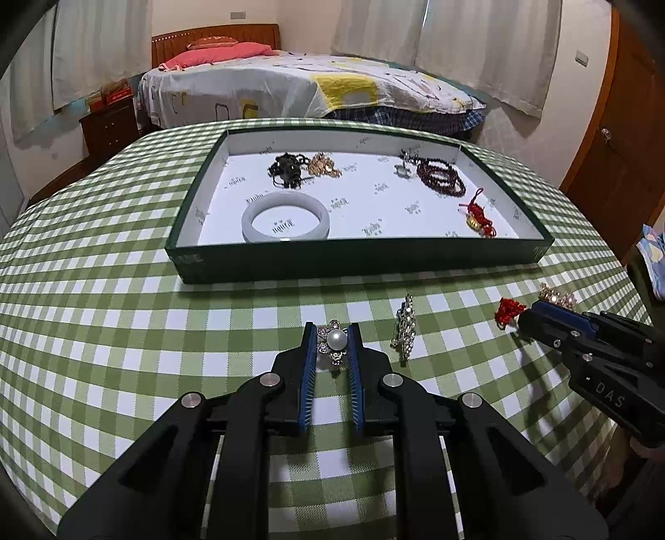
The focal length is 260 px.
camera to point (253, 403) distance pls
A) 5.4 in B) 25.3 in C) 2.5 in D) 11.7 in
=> C)
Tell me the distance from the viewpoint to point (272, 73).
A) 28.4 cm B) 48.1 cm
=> B)
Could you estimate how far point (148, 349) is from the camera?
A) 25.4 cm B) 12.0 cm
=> B)
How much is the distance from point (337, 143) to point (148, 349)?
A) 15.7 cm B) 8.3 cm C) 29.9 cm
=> C)
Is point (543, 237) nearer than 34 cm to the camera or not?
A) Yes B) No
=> A)
